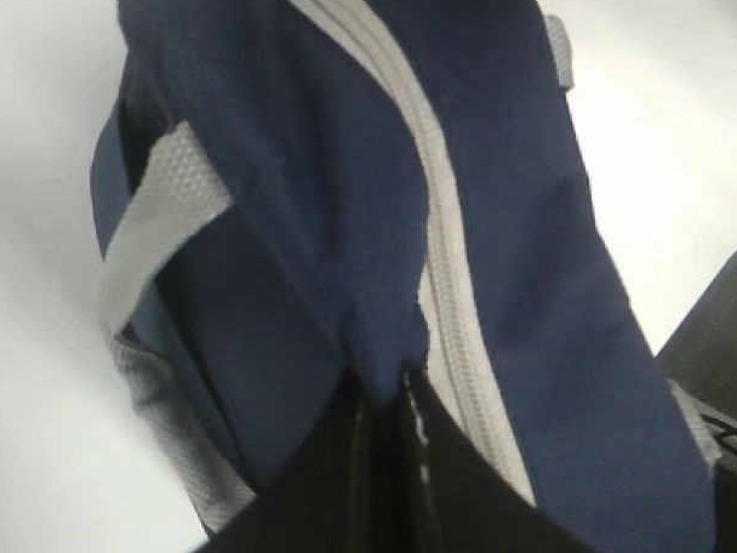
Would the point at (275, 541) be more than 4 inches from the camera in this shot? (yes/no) no
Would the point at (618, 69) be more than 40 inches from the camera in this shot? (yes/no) no
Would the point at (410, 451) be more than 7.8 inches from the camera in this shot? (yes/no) no
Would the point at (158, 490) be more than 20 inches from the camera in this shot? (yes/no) no
